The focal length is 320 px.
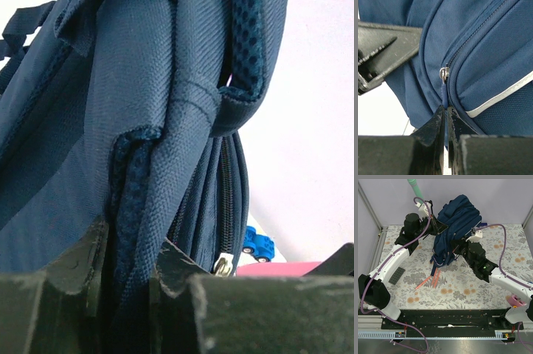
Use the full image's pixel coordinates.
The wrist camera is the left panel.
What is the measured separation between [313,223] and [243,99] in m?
0.763

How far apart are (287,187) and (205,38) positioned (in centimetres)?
74.5

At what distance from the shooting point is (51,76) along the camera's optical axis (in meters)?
0.174

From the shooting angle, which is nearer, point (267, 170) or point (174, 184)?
point (174, 184)

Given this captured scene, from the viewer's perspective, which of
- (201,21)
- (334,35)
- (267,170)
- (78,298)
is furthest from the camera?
(267,170)

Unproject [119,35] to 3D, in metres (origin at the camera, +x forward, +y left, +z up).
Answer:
(0.114, 0.021, 0.051)

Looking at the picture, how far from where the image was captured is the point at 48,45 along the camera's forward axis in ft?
0.552

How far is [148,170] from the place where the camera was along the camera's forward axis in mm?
98

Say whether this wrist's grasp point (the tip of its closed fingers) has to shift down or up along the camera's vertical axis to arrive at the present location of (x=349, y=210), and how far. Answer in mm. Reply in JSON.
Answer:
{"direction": "down", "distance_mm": 54}

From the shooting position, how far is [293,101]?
72.2cm

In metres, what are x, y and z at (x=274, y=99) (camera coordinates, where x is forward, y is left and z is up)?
(0.739, -0.210, 0.172)

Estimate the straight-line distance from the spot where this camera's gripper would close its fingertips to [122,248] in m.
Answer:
0.053

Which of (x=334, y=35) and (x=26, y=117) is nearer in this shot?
(x=26, y=117)

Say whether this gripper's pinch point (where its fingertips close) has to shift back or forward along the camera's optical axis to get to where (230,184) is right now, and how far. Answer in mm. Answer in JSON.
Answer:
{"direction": "forward", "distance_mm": 38}

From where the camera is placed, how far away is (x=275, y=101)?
738 millimetres

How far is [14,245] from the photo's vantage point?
0.210m

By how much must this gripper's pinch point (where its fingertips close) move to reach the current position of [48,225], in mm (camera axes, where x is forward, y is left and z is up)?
(33, 53, -9)

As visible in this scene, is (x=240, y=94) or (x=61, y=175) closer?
(x=240, y=94)

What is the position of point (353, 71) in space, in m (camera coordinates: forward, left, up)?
(0.652, -0.331, 0.201)

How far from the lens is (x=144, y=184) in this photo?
97 mm

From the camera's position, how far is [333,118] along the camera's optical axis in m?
0.698

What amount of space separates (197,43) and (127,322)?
0.288ft

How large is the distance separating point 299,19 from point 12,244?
67.2cm

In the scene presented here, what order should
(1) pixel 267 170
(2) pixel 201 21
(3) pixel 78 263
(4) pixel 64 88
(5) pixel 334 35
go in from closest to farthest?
(3) pixel 78 263, (2) pixel 201 21, (4) pixel 64 88, (5) pixel 334 35, (1) pixel 267 170

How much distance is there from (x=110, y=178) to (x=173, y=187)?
22 mm

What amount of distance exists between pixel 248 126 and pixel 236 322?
0.787 meters

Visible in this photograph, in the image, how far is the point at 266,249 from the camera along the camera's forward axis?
0.742m
